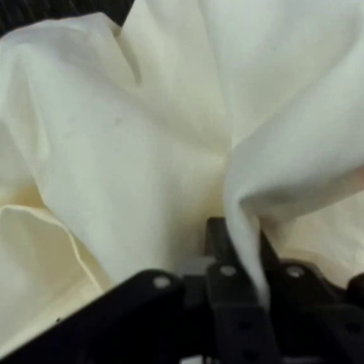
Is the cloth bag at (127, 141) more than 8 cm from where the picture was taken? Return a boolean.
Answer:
true
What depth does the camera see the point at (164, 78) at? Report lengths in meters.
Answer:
0.194 m
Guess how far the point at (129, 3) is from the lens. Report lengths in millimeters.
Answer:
1175 mm
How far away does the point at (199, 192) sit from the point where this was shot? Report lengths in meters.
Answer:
0.179 m
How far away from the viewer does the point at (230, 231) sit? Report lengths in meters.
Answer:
0.150 m
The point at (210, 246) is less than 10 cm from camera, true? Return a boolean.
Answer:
false
